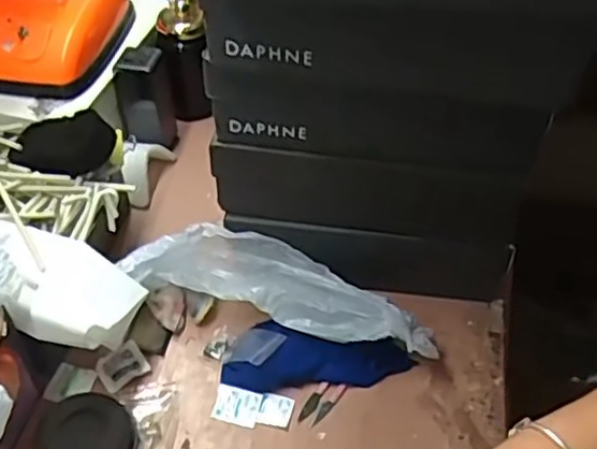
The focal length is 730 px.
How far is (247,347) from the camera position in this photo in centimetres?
73.9

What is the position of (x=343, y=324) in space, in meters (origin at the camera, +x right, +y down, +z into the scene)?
(0.044, 0.099, 0.716)

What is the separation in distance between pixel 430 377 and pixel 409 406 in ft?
0.137

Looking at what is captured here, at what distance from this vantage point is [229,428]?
69.8 centimetres

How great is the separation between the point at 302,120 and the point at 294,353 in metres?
0.230

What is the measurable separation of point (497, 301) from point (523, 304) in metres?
0.500

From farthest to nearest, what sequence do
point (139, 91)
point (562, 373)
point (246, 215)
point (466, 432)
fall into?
point (562, 373), point (139, 91), point (246, 215), point (466, 432)

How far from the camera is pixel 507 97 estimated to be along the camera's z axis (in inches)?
23.04

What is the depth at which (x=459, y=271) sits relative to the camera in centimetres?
78.0

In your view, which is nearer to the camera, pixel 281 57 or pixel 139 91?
pixel 281 57

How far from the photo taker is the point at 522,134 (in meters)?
0.635

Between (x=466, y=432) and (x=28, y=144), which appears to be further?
(x=28, y=144)

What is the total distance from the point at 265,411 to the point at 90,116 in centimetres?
35.4

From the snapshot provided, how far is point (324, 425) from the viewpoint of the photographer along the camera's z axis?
2.291ft

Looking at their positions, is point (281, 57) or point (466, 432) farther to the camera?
point (466, 432)

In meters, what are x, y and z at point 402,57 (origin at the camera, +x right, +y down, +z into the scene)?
(0.076, -0.122, 0.556)

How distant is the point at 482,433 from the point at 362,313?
0.165 m

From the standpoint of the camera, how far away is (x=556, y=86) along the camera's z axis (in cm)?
57.8

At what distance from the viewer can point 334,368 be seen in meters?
0.728

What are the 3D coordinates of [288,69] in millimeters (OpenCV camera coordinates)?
(-9, -127, 615)

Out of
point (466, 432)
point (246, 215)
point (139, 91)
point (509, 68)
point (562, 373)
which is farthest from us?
point (562, 373)

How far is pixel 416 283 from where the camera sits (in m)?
0.799

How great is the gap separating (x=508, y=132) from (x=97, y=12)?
0.571 m
